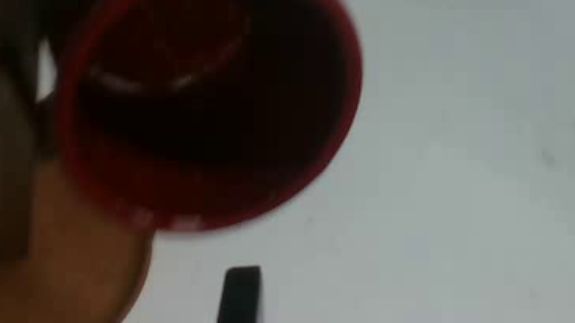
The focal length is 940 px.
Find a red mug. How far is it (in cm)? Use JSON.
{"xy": [206, 50], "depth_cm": 38.3}
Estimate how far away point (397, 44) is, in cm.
64.2
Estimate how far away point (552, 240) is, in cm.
59.6
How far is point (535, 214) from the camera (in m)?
0.603
